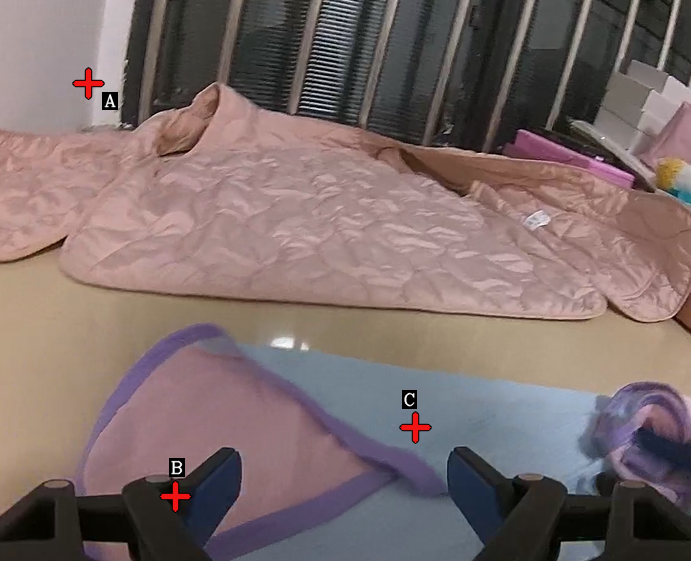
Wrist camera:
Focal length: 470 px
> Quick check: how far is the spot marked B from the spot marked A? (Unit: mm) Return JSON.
{"answer_mm": 915}
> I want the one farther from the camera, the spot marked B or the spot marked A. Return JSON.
{"answer": "spot marked A"}
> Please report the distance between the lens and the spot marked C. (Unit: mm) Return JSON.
{"answer_mm": 237}
